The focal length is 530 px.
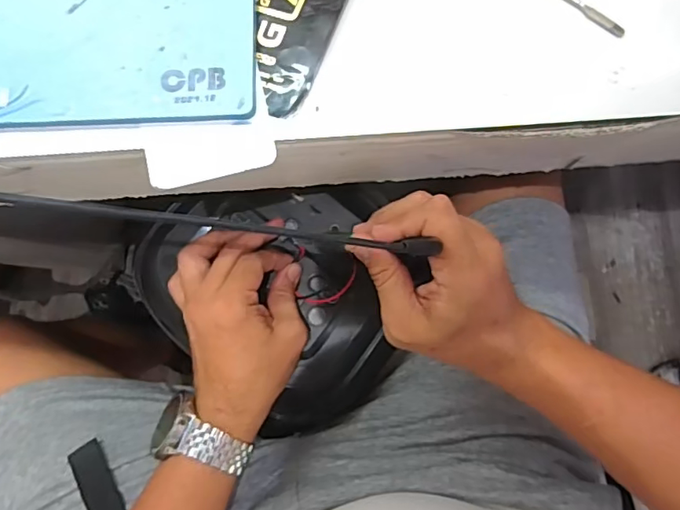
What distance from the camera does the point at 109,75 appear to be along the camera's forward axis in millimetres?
298

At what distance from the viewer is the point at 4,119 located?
0.980 feet

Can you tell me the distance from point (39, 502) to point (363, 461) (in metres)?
0.265

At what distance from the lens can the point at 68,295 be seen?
3.573 feet

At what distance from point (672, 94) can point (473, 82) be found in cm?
11.6

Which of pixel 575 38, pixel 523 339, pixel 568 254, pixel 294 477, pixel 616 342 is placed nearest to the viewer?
pixel 575 38

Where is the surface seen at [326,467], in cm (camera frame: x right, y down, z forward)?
(-1.0, 16.8, 44.6)

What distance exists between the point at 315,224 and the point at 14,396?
0.315 meters

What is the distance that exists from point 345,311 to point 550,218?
22.3cm

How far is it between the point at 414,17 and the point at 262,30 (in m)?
0.095

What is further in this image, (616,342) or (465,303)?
(616,342)

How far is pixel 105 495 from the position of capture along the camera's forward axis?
1.497 feet

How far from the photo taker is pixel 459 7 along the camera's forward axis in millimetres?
313

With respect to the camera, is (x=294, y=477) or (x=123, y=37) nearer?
(x=123, y=37)

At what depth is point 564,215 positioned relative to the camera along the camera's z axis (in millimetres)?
525

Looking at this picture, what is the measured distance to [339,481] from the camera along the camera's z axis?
0.416 metres

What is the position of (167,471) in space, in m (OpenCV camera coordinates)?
(-0.115, 0.143, 0.375)

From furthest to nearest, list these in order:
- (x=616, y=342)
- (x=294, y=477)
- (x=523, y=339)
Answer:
(x=616, y=342) → (x=294, y=477) → (x=523, y=339)

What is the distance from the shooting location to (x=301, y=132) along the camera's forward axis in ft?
0.983

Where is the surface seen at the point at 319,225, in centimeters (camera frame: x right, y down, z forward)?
(-1.7, -2.8, 46.8)

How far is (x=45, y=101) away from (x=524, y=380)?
0.331m

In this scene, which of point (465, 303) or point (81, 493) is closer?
point (465, 303)

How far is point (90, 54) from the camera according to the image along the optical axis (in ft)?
0.988
